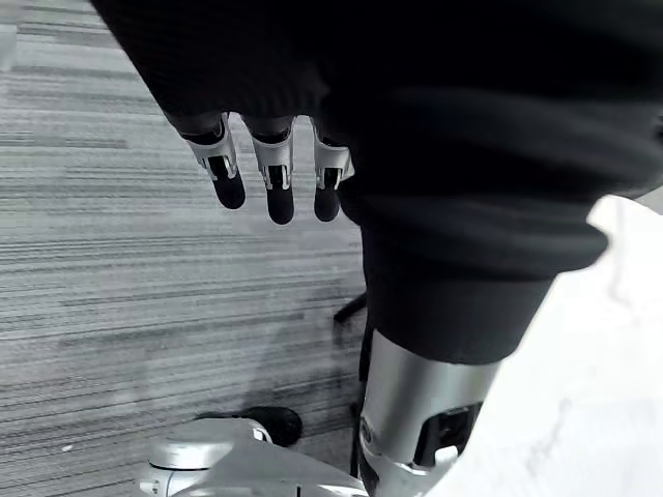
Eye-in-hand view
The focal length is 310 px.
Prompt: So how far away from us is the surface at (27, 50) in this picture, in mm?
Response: 715 mm

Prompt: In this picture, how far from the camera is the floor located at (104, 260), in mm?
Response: 607 mm

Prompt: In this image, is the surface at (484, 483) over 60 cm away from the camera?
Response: no

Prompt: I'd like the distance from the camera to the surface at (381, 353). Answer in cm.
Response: 8.1 cm

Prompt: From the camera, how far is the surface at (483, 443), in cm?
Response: 26.7 cm

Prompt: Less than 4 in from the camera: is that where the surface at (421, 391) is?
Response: yes

